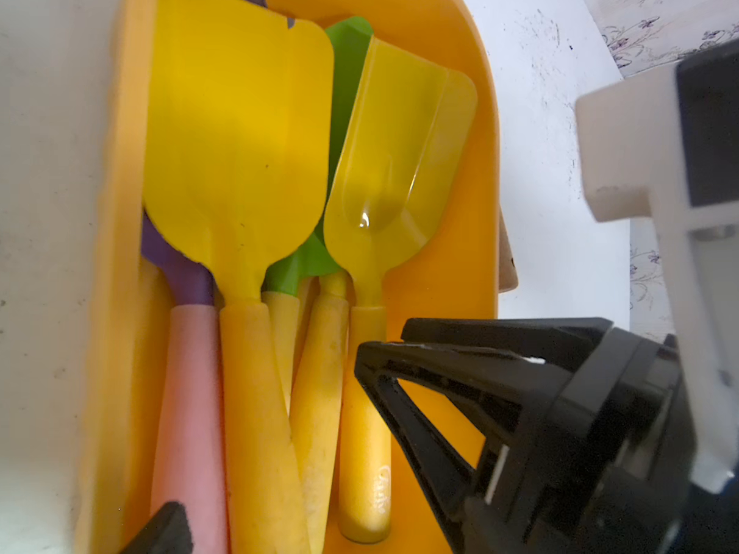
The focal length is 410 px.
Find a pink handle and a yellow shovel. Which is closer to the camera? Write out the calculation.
Pink handle: at (189, 450), depth ≈ 13.3 cm
Yellow shovel: at (417, 99), depth ≈ 18.8 cm
Compare the depths: 13.3 < 18.8
Answer: pink handle
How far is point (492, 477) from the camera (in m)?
0.128
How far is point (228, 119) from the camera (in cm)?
14.1
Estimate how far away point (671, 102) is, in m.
0.086
